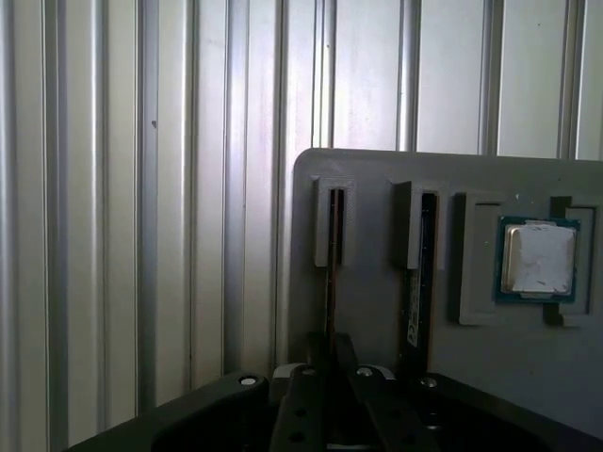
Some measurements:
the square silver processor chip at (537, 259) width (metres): 0.032
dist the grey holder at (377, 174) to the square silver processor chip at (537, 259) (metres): 0.077
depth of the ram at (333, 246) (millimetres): 156
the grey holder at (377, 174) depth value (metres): 0.162
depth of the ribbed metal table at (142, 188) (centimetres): 16.7
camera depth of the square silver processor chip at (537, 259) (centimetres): 15.7
